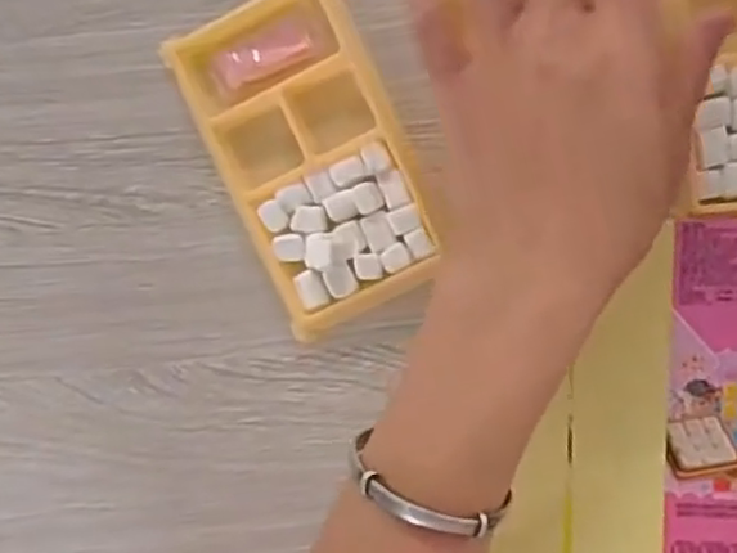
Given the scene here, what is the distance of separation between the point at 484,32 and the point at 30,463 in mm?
280

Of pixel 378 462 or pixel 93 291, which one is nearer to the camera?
pixel 378 462

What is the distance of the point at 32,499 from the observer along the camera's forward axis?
1.319 ft

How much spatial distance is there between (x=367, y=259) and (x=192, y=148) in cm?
9.3

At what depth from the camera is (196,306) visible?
380 millimetres

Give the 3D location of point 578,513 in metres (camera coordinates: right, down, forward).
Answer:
(0.088, 0.100, 0.344)

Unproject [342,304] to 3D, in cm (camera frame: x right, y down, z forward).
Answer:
(-1.0, 1.2, 35.4)

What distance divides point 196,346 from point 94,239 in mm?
65

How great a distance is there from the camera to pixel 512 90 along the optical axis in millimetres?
270

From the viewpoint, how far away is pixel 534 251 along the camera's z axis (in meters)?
0.26

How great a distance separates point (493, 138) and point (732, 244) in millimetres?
118

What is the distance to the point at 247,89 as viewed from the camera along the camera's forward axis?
0.37 metres

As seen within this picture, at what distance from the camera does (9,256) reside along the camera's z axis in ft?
1.29

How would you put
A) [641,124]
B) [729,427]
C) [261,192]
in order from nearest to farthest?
[641,124]
[729,427]
[261,192]

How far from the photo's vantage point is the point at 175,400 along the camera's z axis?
381mm

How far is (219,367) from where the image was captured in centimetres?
37.7

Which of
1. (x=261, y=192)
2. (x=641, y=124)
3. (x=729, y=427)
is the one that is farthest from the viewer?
(x=261, y=192)

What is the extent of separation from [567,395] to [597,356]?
20mm

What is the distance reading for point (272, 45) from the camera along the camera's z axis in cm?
36.6

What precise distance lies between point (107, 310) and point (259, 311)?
0.07 metres

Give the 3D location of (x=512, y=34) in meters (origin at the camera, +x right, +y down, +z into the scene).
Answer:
(0.046, -0.077, 0.272)

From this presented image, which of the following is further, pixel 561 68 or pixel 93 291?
pixel 93 291
